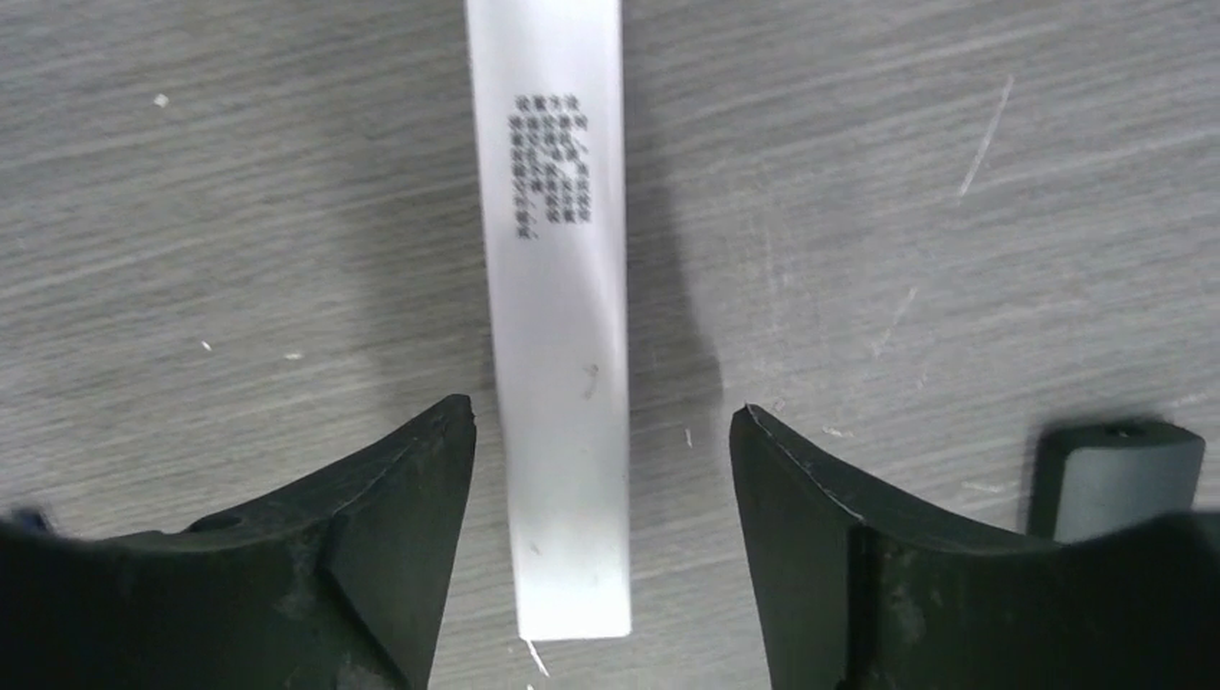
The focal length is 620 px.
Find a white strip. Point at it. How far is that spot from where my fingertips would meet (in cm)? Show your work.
Where the fingertips would meet: at (600, 418), depth ≈ 14.9 cm
White strip: at (544, 42), depth ≈ 11.6 cm
Ahead = object depth − fingertip depth = 11.6 − 14.9 = -3.3 cm
Right of the fingertips ≈ -1.0 cm
Down from the fingertips ≈ -7.4 cm
Total distance = √(ahead² + right² + down²) = √((-3.3)² + (-1.0)² + (-7.4)²) = 8.2 cm
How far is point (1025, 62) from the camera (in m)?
0.144
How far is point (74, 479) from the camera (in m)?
0.165
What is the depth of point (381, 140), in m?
0.144
